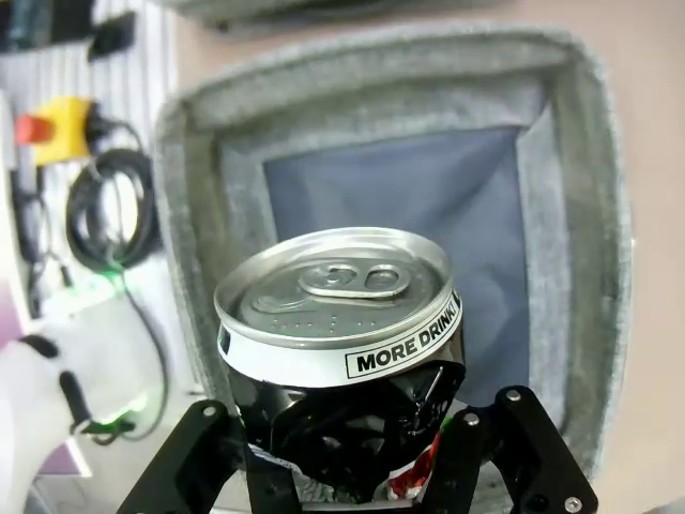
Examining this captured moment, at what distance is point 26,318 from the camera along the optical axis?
432 millimetres

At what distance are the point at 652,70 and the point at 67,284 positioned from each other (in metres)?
0.64

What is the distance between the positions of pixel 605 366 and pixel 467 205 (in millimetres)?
127

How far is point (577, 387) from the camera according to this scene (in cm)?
22.3

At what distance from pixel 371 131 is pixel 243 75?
9.1cm

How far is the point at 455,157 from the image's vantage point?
22.4 cm

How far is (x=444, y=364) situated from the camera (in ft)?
0.31

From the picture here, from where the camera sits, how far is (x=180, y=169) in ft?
0.59

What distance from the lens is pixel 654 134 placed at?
207 millimetres

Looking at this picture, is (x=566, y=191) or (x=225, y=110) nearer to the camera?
(x=225, y=110)

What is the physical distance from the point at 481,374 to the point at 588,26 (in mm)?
260

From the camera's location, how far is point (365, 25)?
0.22 metres

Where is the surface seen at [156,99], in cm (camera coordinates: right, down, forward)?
(-21.7, -19.2, 39.1)

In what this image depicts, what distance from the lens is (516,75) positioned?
18.3 centimetres

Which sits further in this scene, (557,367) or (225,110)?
(557,367)

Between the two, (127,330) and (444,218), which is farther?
(127,330)

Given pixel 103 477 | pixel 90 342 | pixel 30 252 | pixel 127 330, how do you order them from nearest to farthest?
pixel 90 342 → pixel 127 330 → pixel 30 252 → pixel 103 477

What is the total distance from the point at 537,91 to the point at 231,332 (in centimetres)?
20.9

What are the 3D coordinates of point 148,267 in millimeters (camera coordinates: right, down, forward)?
(-225, 3, 413)

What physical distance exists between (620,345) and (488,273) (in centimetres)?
9.6

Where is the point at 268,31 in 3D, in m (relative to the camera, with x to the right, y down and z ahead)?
(-0.052, -0.159, 0.232)

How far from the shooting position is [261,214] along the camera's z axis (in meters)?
0.24

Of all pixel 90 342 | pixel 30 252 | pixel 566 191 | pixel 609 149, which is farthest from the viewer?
pixel 30 252
